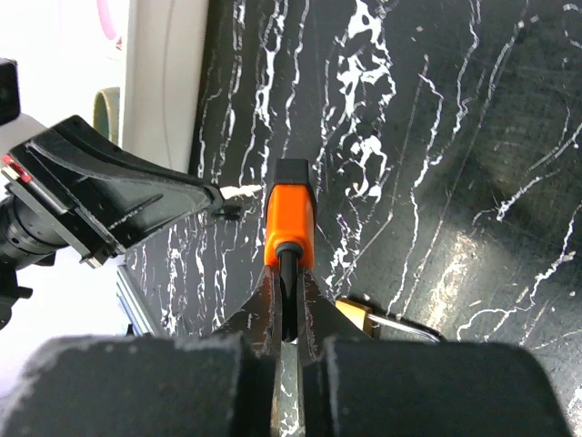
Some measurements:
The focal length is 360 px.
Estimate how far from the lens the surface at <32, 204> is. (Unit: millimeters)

239

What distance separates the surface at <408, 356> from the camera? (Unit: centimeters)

3.3

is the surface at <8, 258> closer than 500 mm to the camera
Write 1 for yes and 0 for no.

1

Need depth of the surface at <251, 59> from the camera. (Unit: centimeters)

32.9

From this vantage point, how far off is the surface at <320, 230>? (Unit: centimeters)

27.8

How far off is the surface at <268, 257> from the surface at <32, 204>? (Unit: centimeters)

20.0

